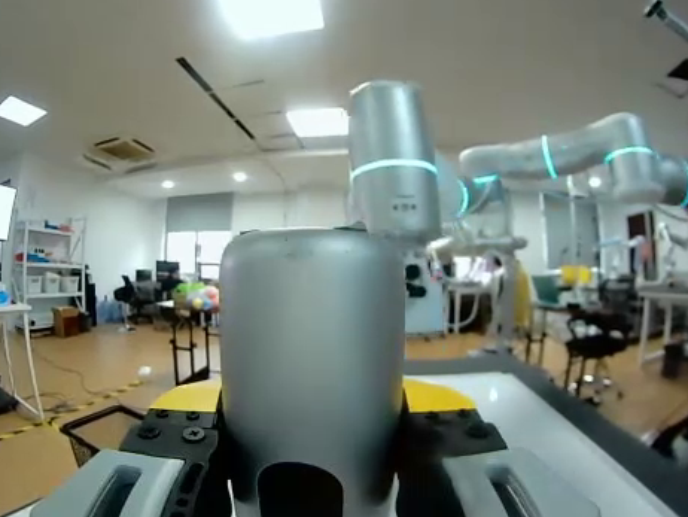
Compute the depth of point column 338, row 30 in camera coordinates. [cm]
It's 180.3 centimeters away.
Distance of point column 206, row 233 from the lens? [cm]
Approximately 522.2 centimeters.
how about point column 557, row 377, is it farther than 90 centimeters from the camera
Yep.
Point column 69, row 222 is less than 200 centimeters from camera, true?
Nope.
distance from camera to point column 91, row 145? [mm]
It's roughly 2922 millimeters from the lens.
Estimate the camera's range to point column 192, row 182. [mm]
It's 4662 millimeters away.
